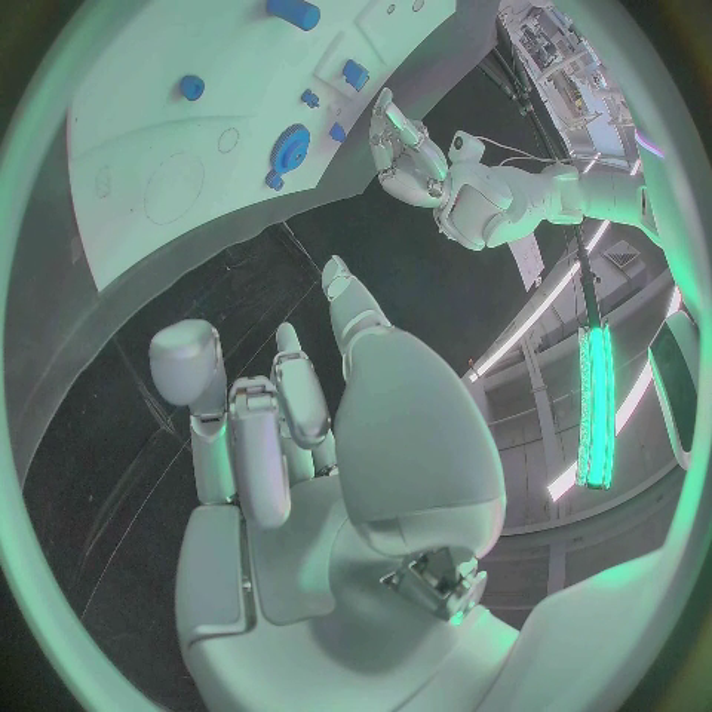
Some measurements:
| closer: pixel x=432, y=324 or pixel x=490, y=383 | pixel x=432, y=324 |
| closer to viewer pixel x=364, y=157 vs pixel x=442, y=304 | pixel x=364, y=157 |
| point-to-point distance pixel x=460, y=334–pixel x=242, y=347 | 112 centimetres |
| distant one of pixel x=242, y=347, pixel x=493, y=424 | pixel x=493, y=424 |
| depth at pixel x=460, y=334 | 106 centimetres |
